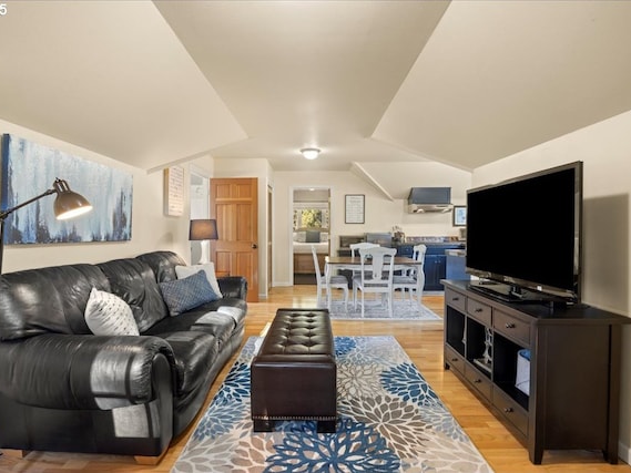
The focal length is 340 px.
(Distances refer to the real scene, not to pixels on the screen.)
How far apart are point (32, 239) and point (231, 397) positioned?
170 cm

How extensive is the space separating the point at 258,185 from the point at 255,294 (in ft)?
6.21

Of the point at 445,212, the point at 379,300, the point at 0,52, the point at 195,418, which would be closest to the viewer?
the point at 0,52

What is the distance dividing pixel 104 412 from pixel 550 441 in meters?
2.32

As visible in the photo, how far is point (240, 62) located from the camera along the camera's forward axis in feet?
7.78

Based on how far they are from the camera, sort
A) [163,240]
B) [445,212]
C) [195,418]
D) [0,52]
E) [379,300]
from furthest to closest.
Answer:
1. [445,212]
2. [379,300]
3. [163,240]
4. [195,418]
5. [0,52]

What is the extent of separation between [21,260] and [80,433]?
114cm

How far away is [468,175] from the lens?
6729 mm

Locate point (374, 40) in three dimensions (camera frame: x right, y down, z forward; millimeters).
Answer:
(357, -1197, 2091)

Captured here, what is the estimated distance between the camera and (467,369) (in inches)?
104

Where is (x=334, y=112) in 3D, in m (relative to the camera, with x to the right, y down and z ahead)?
(0.19, -1.23, 3.40)

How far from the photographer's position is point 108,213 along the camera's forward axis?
2.98m

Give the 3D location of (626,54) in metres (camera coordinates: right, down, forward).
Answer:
(1.40, -0.82, 1.57)

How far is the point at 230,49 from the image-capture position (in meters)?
2.19

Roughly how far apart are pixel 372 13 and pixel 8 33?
1.75 m

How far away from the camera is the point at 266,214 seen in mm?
6105

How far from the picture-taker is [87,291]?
7.45ft

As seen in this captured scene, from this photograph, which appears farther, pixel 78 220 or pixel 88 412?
pixel 78 220

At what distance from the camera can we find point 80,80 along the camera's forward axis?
2006 millimetres

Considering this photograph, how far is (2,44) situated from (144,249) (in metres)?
2.39

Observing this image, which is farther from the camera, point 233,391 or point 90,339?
point 233,391

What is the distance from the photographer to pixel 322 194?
10410mm
